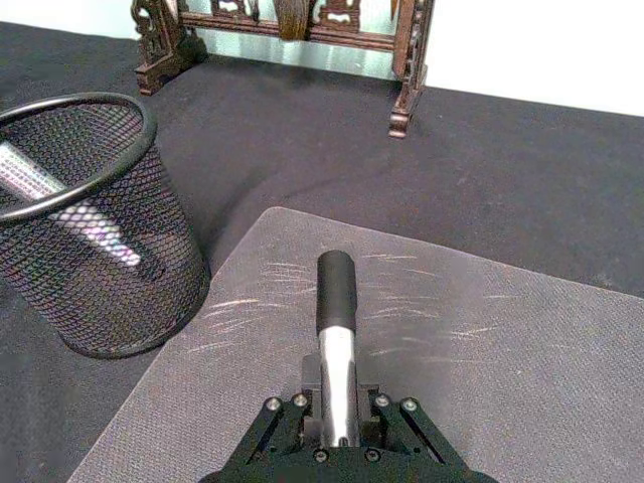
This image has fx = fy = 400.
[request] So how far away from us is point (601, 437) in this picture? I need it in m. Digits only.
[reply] 0.164
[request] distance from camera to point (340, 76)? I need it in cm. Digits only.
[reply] 40.2
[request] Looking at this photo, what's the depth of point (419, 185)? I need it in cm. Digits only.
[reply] 27.9
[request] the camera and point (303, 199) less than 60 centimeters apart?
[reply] Yep
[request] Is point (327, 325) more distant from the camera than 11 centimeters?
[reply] Yep
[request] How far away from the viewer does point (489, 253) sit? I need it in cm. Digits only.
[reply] 23.5
